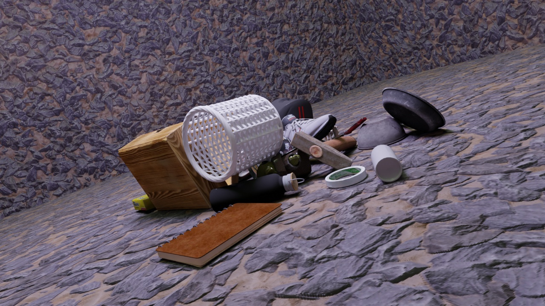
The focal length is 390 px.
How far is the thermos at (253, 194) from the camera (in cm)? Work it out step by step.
Edges: (210, 204), (297, 182)
Physical size across the view ≈ 21.4 cm
Size in the image = √((297 - 210)² + (204 - 182)²) = 90 px
Depth = focal length × physical size / size in the image = 390 × 21.4 / 90 = 92.7 cm
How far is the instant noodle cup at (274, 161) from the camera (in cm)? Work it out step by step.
Edges: (252, 177), (290, 140)
Physical size across the view ≈ 16.0 cm
Size in the image = √((290 - 252)² + (177 - 140)²) = 53 px
Depth = focal length × physical size / size in the image = 390 × 16.0 / 53 = 117.7 cm
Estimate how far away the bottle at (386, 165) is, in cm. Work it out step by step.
Edges: (375, 147), (396, 180)
Physical size across the view ≈ 8.8 cm
Size in the image = √((396 - 375)² + (180 - 147)²) = 39 px
Depth = focal length × physical size / size in the image = 390 × 8.8 / 39 = 88.0 cm
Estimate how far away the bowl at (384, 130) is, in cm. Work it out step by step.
Edges: (356, 141), (404, 129)
Physical size across the view ≈ 14.3 cm
Size in the image = √((404 - 356)² + (141 - 129)²) = 49 px
Depth = focal length × physical size / size in the image = 390 × 14.3 / 49 = 113.8 cm
